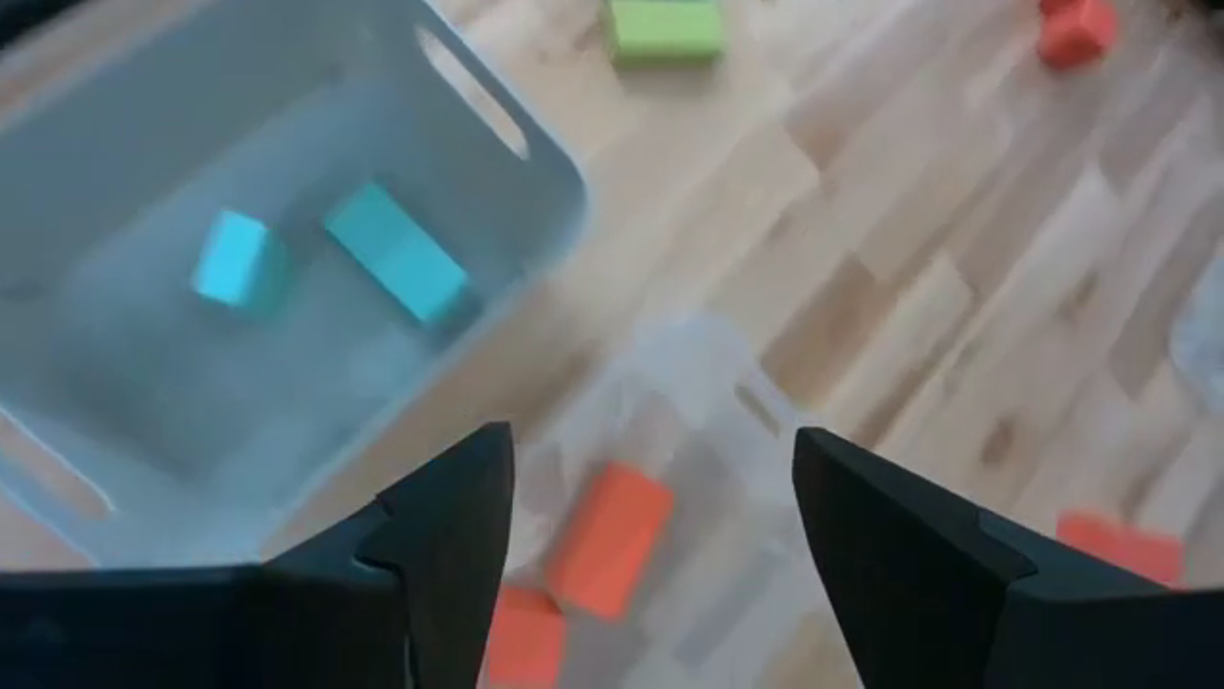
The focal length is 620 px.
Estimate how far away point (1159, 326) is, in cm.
42.8
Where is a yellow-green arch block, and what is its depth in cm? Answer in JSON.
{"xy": [660, 29], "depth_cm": 31.7}
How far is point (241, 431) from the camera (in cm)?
25.7
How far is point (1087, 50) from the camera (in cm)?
39.8
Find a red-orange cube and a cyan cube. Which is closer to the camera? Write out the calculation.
Red-orange cube: pixel (1064, 29), depth ~ 39.8 cm
Cyan cube: pixel (240, 280), depth ~ 21.0 cm
Compare the depths: 21.0 < 39.8
Closer to the camera: cyan cube
